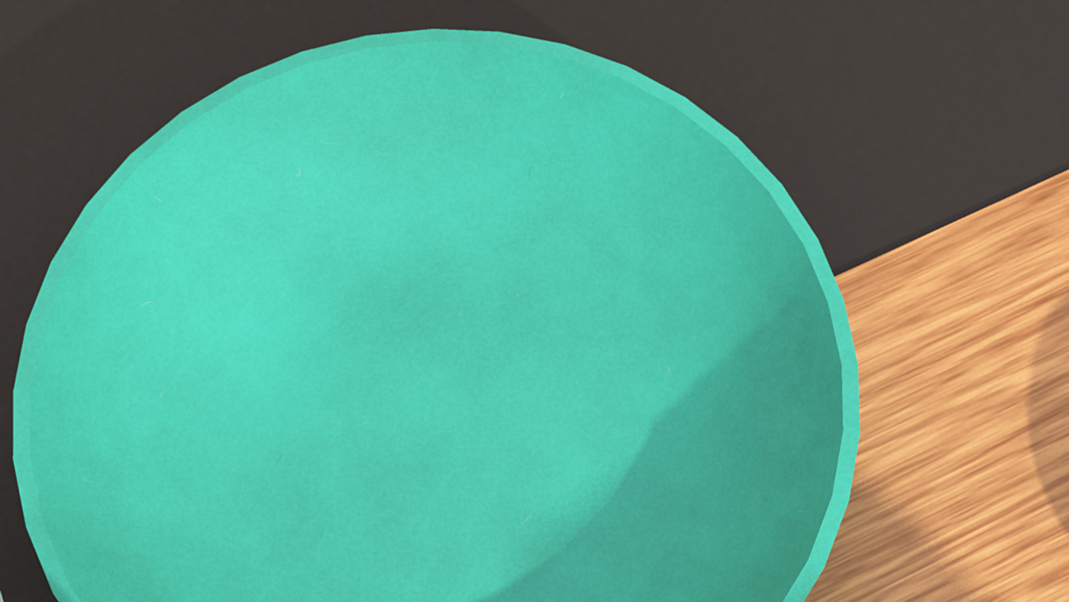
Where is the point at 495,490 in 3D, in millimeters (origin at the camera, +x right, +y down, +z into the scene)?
(-7, 36, 354)

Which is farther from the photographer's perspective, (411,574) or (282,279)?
(282,279)

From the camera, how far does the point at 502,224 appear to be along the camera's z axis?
37.7 centimetres

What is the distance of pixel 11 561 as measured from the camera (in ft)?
1.159

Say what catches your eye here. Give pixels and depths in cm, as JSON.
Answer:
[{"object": "bowl", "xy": [437, 346], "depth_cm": 36.8}]

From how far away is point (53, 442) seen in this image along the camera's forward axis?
33.4 centimetres

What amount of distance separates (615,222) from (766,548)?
0.077 metres

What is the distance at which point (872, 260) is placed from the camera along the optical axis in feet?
1.251

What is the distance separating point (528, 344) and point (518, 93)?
50 millimetres

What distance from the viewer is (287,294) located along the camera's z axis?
37.1 centimetres

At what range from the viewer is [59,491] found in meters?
0.329

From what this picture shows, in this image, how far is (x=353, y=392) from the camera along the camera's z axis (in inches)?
14.30

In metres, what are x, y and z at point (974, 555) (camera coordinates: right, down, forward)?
(0.084, 0.048, 0.353)

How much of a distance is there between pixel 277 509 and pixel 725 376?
0.089 m

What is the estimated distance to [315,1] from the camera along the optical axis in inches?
16.23

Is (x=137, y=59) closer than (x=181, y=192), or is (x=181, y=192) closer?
(x=181, y=192)

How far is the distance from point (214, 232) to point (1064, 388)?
0.171m

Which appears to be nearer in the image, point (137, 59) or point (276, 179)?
point (276, 179)
